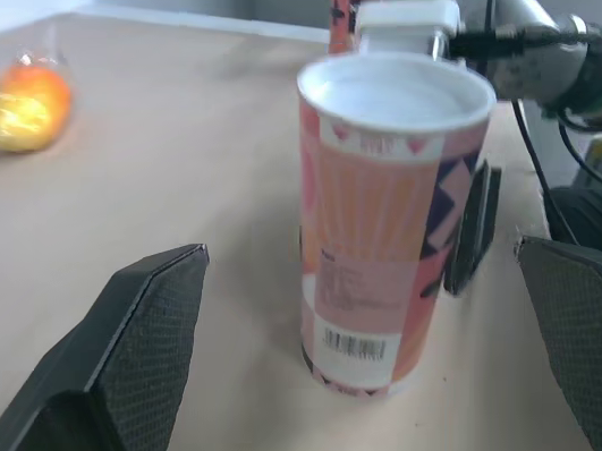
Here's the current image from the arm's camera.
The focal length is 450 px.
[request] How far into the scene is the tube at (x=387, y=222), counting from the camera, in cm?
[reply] 15.2 centimeters.
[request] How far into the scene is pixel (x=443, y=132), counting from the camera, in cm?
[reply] 13.4 centimeters.
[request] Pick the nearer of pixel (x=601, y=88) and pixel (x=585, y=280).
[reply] Pixel (x=585, y=280).
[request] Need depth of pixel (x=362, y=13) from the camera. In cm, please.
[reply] 22.0 centimeters.
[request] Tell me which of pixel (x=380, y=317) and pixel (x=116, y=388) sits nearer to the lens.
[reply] Pixel (x=116, y=388).
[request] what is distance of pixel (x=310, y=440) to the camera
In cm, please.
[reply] 19.2 centimeters.
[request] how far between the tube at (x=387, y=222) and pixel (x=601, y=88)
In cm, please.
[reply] 26.2 centimeters.
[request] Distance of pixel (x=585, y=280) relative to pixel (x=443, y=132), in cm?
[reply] 7.2 centimeters.
